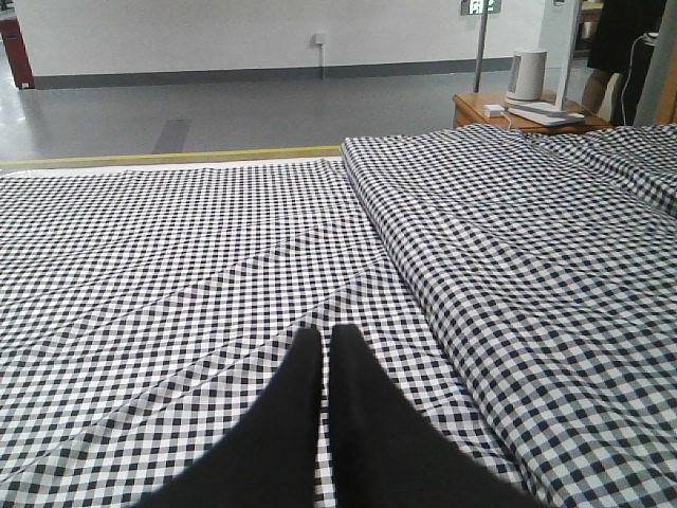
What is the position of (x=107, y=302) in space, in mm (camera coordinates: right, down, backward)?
(-374, 119, -898)

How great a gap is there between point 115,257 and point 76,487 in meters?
0.517

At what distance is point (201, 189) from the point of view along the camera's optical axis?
1321 mm

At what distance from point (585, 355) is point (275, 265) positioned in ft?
1.800

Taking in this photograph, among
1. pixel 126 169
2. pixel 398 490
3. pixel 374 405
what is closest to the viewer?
pixel 398 490

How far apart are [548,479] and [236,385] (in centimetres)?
39.6

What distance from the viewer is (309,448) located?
0.073m

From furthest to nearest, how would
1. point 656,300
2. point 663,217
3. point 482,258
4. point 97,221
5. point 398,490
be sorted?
1. point 97,221
2. point 663,217
3. point 482,258
4. point 656,300
5. point 398,490

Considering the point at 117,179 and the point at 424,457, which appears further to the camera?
the point at 117,179

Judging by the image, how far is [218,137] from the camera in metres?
3.374

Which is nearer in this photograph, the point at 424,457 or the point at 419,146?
the point at 424,457

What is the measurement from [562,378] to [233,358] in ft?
1.431

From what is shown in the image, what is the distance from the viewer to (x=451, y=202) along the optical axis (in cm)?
104.8

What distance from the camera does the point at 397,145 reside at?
1356mm

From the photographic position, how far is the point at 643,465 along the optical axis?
49.2cm

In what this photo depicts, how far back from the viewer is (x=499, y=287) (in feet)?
2.532

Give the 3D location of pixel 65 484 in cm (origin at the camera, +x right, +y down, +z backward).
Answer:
(-29.2, 28.1, -58.9)

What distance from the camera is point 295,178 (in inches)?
53.98

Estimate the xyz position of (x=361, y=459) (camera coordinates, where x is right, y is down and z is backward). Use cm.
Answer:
(0.4, 2.9, -6.8)

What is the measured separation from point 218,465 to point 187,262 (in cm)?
97.1

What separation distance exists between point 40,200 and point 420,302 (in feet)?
3.175

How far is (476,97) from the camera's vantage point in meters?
2.058

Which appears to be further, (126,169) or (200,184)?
(126,169)
